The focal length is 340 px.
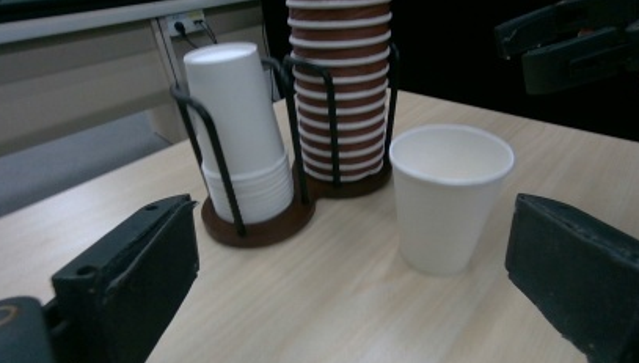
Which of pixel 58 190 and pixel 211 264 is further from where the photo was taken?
pixel 58 190

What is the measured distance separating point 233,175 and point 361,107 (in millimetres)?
123

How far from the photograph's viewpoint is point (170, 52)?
1.435 m

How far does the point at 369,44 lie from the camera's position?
268 millimetres

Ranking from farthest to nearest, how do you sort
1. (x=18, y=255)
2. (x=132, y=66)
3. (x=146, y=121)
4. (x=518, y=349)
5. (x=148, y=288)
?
(x=146, y=121) > (x=132, y=66) > (x=18, y=255) > (x=518, y=349) > (x=148, y=288)

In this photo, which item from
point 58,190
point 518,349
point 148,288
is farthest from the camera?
point 58,190

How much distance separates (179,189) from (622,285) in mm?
373

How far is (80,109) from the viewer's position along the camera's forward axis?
4.288 ft

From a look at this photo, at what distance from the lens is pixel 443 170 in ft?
0.827

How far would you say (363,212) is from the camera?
1.032 feet

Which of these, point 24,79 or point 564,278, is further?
point 24,79

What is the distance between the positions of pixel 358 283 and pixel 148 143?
199.2 centimetres

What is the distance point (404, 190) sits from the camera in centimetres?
21.8

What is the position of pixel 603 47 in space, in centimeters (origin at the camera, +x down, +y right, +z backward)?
(-6.8, 14.4, -16.9)

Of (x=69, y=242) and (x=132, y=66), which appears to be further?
(x=132, y=66)

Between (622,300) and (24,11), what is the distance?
3.574 feet

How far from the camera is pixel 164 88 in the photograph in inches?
58.61

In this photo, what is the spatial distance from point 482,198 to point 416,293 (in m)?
0.082

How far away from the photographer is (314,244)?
0.933 feet

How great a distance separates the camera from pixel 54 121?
1263 mm

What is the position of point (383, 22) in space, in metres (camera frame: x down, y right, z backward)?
(-0.127, 0.052, -0.271)

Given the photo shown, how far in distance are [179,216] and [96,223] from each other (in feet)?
1.023

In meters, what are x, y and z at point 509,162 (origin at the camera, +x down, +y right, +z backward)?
(-0.011, 0.114, -0.202)
